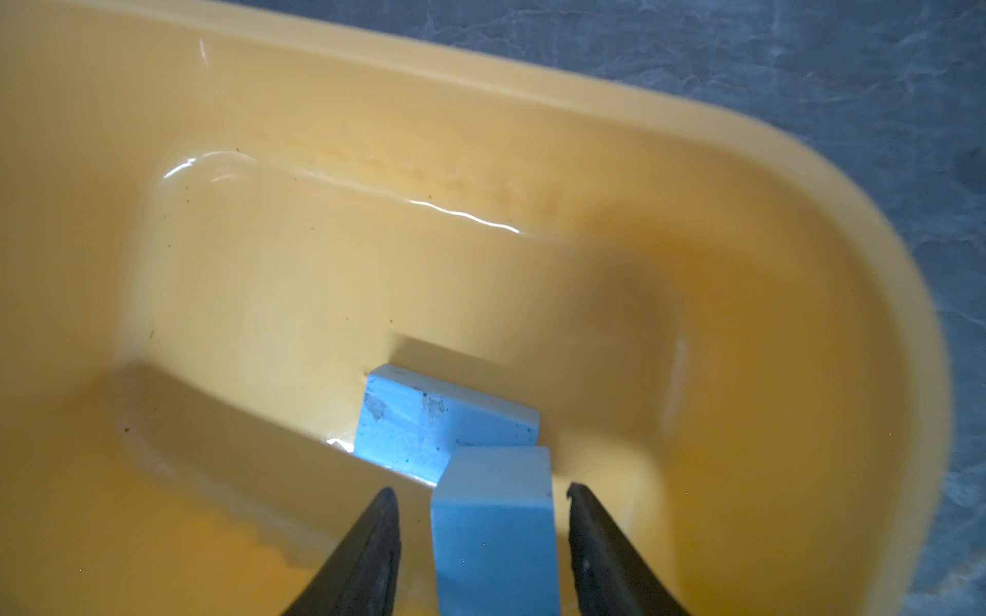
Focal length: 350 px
Is the gripper to the left of the pale blue block @ 422,416 in the image?
No.
How much more must the gripper move forward for its fingers to be level with the pale blue block @ 422,416 in m?
About 0.025m.
